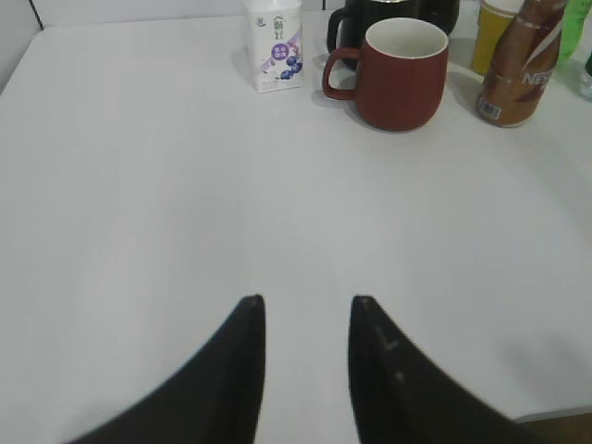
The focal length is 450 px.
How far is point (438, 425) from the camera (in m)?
0.065
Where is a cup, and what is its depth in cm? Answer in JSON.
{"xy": [393, 60], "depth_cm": 40.9}
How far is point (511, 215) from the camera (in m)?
0.386
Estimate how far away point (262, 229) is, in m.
0.380
